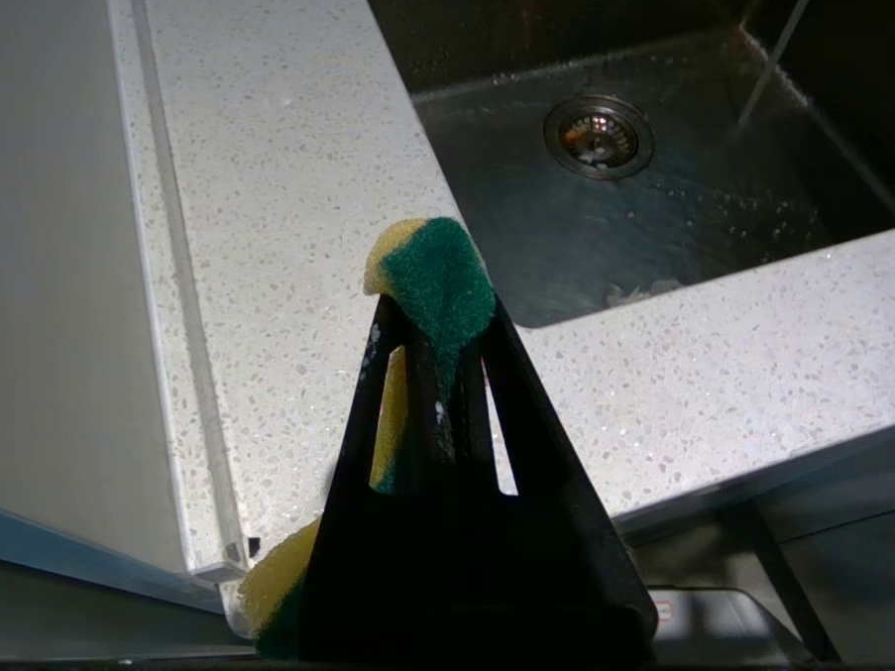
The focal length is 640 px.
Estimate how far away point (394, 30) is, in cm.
64.0
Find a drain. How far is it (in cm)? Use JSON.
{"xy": [598, 134], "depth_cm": 71.2}
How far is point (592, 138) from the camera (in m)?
0.709
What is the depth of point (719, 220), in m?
0.658
